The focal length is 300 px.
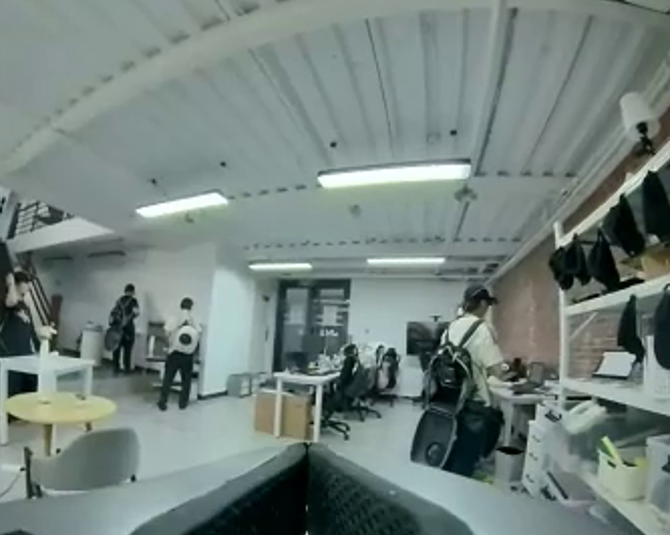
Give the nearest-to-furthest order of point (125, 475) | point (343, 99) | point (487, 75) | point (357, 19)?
point (125, 475) < point (357, 19) < point (487, 75) < point (343, 99)

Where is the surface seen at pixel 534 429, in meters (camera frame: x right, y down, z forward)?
(1.675, 1.287, 2.080)

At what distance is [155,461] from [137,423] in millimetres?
1153

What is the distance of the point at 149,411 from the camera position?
3.509 m

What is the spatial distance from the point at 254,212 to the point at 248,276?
2.245 metres

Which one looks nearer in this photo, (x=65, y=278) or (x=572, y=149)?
(x=572, y=149)

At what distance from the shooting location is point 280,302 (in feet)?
18.912

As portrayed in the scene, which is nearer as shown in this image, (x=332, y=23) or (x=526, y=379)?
(x=332, y=23)

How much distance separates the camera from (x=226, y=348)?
5.337m

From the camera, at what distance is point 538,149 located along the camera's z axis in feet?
8.001

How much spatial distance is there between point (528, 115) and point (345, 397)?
3370mm

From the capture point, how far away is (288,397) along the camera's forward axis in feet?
10.999

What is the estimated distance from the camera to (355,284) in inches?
229.07

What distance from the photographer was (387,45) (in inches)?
65.86

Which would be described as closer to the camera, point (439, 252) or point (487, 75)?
point (487, 75)

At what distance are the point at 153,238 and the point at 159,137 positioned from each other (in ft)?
10.286

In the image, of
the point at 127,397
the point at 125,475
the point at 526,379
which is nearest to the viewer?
the point at 125,475

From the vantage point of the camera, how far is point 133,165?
2.904 m

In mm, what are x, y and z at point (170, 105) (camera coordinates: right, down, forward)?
(-1294, -1339, 2129)

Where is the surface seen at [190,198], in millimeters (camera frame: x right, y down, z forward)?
(-1460, -733, 2887)

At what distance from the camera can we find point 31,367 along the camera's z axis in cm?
173.7

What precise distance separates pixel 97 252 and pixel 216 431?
487.9 cm

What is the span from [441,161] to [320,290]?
12.683 ft
